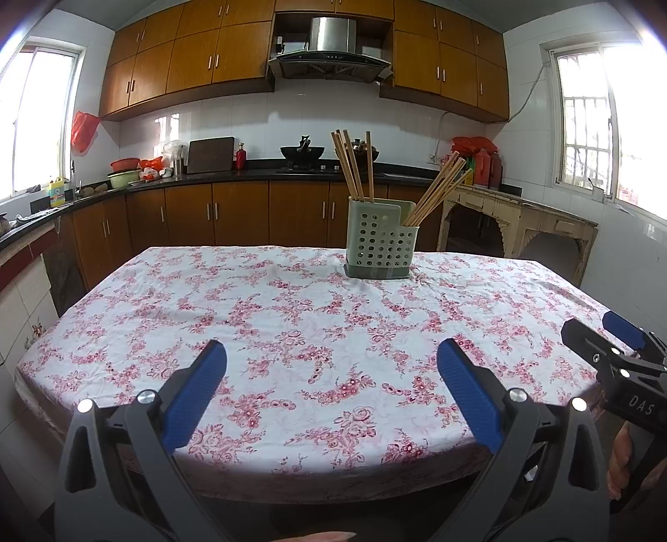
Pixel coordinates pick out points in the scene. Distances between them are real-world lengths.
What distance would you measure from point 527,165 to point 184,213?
2.625m

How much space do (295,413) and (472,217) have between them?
1896 mm

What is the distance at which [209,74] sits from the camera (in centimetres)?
128.4

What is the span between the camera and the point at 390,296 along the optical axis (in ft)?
1.389

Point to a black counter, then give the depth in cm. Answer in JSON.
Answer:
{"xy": [239, 176], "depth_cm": 146.1}

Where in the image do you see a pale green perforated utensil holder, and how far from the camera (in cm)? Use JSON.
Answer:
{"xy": [382, 240], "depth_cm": 45.8}

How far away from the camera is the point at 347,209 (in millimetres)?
1613

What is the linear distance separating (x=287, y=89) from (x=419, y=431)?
230.6 cm

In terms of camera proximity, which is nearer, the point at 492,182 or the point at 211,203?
the point at 211,203

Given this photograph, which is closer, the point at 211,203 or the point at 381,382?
the point at 381,382

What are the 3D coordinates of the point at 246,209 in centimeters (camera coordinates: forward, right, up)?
(154.9, -55.0, 40.0)

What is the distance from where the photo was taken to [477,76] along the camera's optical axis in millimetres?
1397

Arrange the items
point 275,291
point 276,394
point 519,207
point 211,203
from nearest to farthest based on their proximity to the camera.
1. point 276,394
2. point 275,291
3. point 519,207
4. point 211,203

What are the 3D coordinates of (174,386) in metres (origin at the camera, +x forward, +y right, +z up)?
(0.071, -0.056, -0.040)

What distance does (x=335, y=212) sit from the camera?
1.612m

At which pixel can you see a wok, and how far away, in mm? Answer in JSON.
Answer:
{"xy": [302, 152], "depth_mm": 1583}

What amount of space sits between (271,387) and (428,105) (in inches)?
95.77

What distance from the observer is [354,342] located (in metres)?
0.310

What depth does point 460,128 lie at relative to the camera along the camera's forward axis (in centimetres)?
192.9

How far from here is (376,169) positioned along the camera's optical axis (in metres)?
2.050

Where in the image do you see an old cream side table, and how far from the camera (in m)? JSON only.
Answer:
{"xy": [521, 213], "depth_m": 0.852}
